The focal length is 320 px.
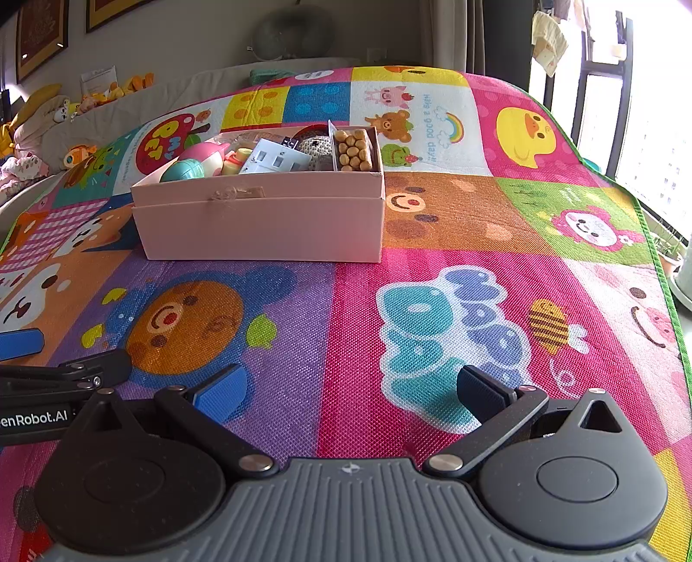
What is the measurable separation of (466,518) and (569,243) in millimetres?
326

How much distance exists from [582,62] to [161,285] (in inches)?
139.92

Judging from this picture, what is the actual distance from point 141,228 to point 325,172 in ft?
0.53

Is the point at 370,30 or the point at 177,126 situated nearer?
the point at 177,126

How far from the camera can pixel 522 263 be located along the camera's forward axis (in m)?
0.24

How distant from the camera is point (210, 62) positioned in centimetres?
103.9

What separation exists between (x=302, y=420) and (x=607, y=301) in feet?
0.80

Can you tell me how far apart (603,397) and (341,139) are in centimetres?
21.2

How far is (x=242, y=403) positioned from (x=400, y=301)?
113 millimetres

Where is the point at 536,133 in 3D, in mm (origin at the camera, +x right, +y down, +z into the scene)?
(306, -261, 422)

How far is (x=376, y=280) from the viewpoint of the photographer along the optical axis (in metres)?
0.22

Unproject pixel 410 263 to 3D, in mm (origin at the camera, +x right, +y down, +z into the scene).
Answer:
(45, -22, 238)

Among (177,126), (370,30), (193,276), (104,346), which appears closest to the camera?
(104,346)

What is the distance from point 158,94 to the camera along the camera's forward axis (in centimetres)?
97.2

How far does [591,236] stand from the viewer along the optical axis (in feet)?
0.95

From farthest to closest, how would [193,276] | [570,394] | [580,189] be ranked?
[580,189] > [193,276] > [570,394]

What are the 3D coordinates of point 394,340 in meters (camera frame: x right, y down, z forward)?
(0.024, 0.027, 0.178)

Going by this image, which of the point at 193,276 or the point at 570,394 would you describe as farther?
the point at 193,276

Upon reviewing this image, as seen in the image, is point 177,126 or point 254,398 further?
point 177,126

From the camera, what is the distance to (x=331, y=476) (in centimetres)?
5.3

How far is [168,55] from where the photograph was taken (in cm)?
101.4

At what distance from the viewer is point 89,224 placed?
33.0 cm

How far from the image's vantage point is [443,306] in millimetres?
199
